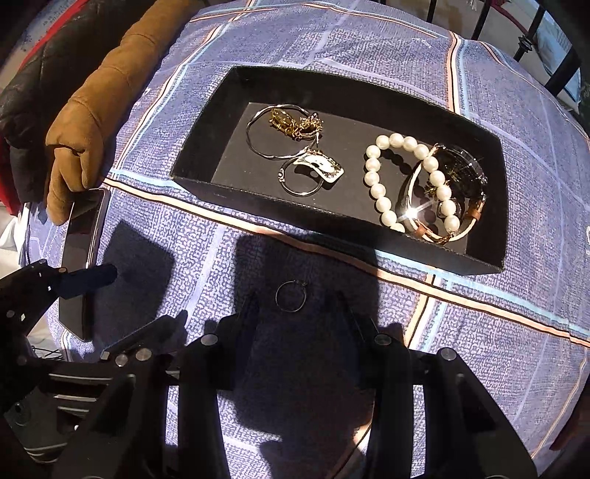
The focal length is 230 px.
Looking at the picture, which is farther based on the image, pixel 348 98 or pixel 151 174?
pixel 151 174

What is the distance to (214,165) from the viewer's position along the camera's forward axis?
152mm

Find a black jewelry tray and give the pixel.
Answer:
[369,235]

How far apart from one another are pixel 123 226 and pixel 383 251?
0.214m

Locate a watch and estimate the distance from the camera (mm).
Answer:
(457, 172), 112 mm

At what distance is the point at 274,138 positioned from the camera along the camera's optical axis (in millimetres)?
155

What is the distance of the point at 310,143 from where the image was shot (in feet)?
0.492

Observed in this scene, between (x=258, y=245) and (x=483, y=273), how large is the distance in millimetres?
145

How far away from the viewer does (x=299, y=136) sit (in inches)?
5.89

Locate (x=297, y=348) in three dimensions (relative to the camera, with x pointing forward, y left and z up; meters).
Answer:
(0.127, -0.002, -0.067)

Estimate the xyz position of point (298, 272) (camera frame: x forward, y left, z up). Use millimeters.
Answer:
(137, -3, -21)

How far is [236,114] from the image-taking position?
0.507 ft

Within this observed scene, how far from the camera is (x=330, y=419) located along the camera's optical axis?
113 millimetres

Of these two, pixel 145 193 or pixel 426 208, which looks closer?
pixel 426 208

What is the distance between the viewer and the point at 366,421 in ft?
0.359

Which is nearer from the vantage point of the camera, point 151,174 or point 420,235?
point 420,235

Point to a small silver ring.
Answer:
(290,296)

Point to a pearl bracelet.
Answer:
(377, 186)

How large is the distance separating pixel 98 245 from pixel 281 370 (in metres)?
0.212

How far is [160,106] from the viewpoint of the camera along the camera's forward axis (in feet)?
0.626

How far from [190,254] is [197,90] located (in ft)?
0.551
